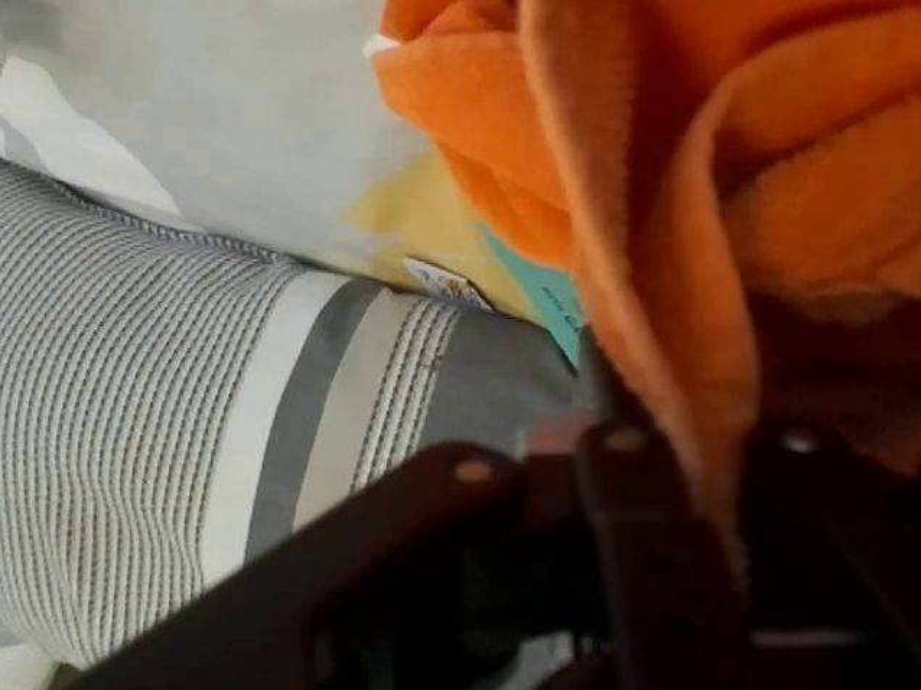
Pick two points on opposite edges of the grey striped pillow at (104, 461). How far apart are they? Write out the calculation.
Actual size ≈ 23.7 cm
Opposite edges: (41, 646), (183, 234)
Size in pixels = √((183 - 41)² + (646 - 234)²) = 436 px
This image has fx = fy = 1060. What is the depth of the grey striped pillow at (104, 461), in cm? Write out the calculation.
Depth = focal length × actual size / size in pixels = 1060 × 23.7 / 436 = 57.6 cm
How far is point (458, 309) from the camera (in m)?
0.526
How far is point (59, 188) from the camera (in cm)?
65.0
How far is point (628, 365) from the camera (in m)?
0.140
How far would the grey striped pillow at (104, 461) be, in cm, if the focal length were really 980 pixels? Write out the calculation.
Depth = focal length × actual size / size in pixels = 980 × 23.7 / 436 = 53.3 cm
